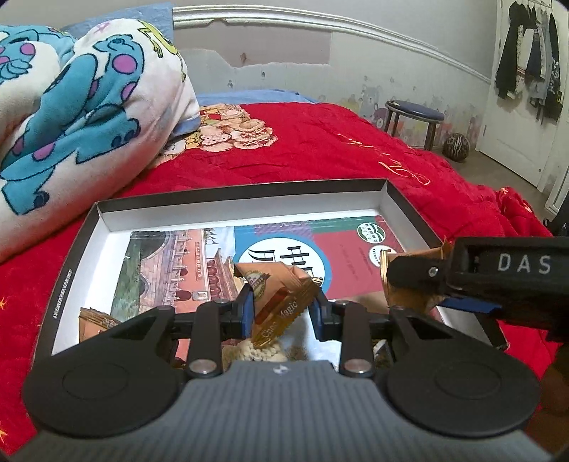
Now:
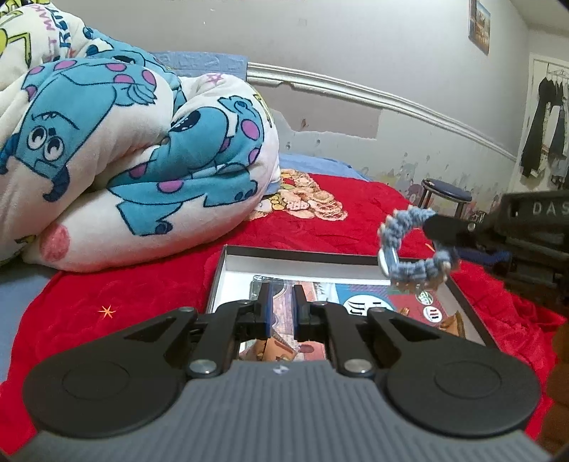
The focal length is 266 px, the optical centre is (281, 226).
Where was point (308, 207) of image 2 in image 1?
[229, 138]
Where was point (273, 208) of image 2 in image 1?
[186, 148]
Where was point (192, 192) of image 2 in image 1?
[64, 152]
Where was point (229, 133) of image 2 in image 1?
[98, 75]
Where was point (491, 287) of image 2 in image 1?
[474, 214]
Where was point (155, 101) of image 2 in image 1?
[28, 70]
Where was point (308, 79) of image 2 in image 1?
[242, 11]
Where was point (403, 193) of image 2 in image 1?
[367, 118]
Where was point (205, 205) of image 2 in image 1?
[77, 162]
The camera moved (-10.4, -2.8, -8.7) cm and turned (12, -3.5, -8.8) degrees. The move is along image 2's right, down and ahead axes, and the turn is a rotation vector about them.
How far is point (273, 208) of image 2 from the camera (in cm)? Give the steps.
In image 1: (186, 148)
Lens distortion: too large to triangulate
Depth by eye ≈ 53.5 cm
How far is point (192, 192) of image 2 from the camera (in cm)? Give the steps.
In image 1: (64, 152)
Lens distortion: too large to triangulate
Depth by eye ≈ 33.6 cm
